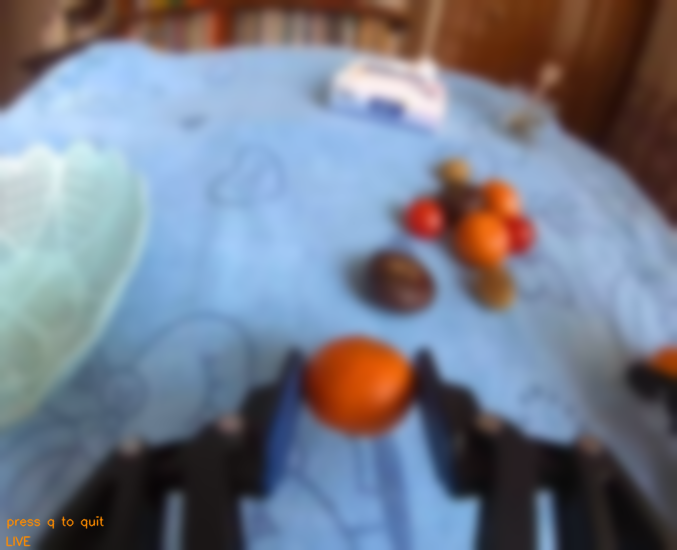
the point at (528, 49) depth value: 99.3 cm
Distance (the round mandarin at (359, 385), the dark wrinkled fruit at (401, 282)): 8.3 cm
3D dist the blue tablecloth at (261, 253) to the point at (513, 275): 17.3 cm
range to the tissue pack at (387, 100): 33.1 cm
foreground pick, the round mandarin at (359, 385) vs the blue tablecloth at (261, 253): The round mandarin
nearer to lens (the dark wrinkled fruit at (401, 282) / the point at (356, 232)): The dark wrinkled fruit at (401, 282)
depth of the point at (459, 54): 113.1 cm
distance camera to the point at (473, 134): 36.9 cm
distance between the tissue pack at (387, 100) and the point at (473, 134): 12.0 cm
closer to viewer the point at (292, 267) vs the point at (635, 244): The point at (292, 267)
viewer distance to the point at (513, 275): 22.2 cm
